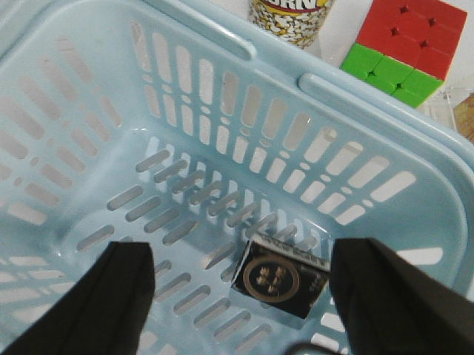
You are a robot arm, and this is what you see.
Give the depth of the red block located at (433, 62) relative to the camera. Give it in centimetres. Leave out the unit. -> 34
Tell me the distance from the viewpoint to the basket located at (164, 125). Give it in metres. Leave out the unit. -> 0.38
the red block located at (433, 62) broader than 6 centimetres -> no
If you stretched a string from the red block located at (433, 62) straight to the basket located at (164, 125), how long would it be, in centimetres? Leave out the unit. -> 26
